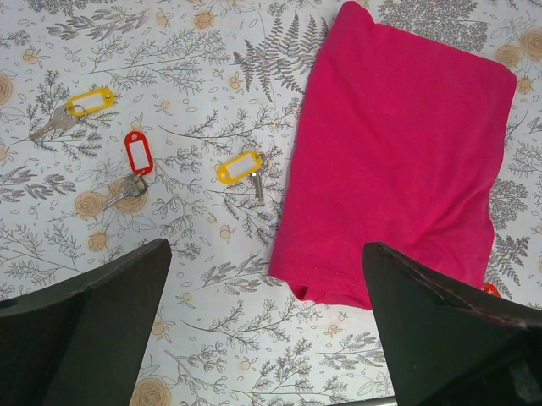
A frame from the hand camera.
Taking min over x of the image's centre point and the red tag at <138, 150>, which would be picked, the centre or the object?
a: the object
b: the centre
a: the object
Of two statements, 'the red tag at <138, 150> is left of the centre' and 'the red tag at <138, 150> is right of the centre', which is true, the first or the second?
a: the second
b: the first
b: the first
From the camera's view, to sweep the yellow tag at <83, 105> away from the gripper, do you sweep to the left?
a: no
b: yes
b: yes
